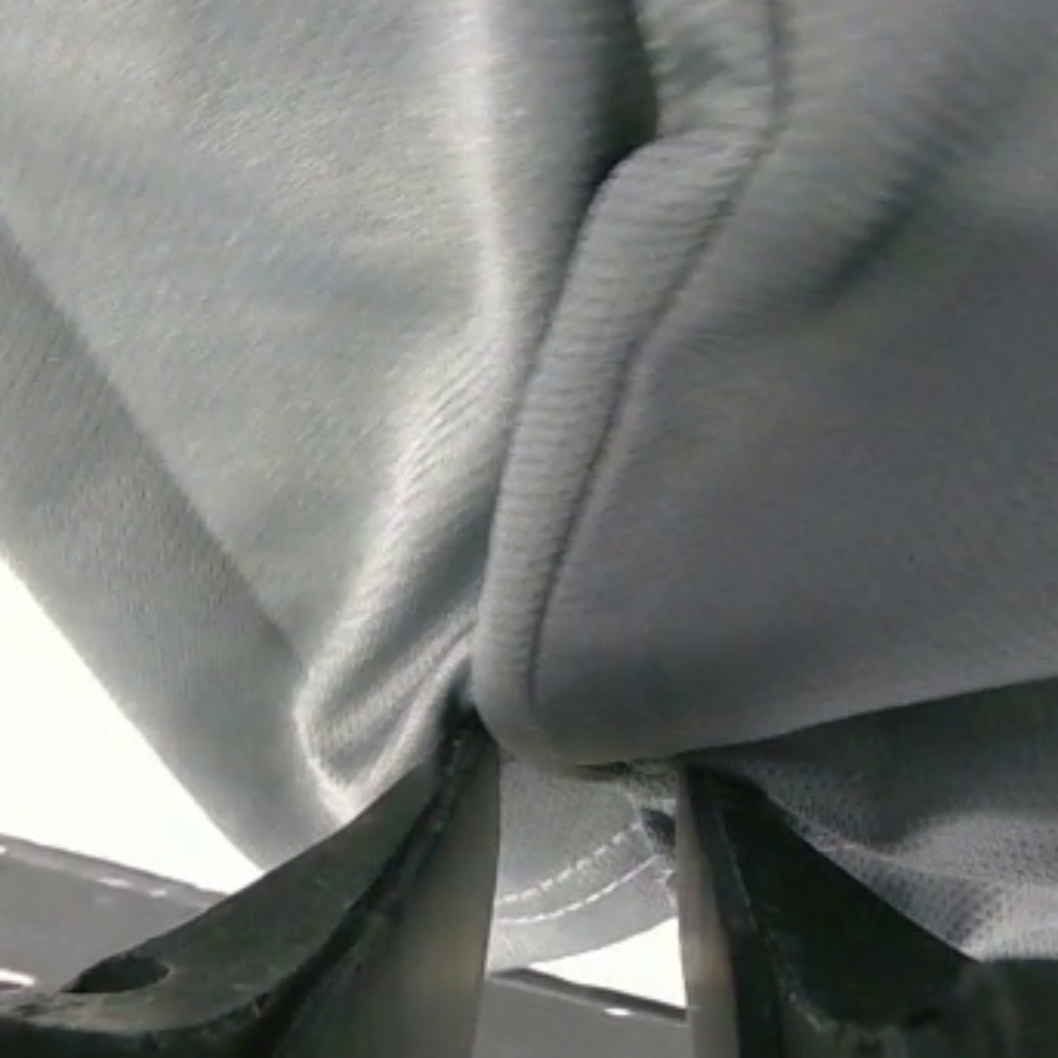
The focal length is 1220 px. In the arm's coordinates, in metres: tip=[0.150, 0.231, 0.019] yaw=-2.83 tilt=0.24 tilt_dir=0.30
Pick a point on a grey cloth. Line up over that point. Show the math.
Grey cloth: at (933, 350)
Where the gripper would land: (582, 755)
Offset right in the image ≈ 0.031 m
Offset up in the image ≈ 0.064 m
Image right, in the arm's axes = (cos(yaw), sin(yaw)) = (cos(-2.83), sin(-2.83)) = (-0.952, -0.307)
Image up, in the arm's axes = (-sin(yaw), cos(yaw)) = (0.307, -0.952)
Move = offset right × image right + offset up × image up = 0.031 × (-0.952, -0.307) + 0.064 × (0.307, -0.952) = (-0.010, -0.070) m
Goal = tip + move = (0.150, 0.231) + (-0.010, -0.070) = (0.140, 0.161) m
Length of the move = √((-0.010)² + (-0.070)²) = 0.071 m
Lined up before moving (within 0.02 m)? 0.071 ≥ 0.02, so no
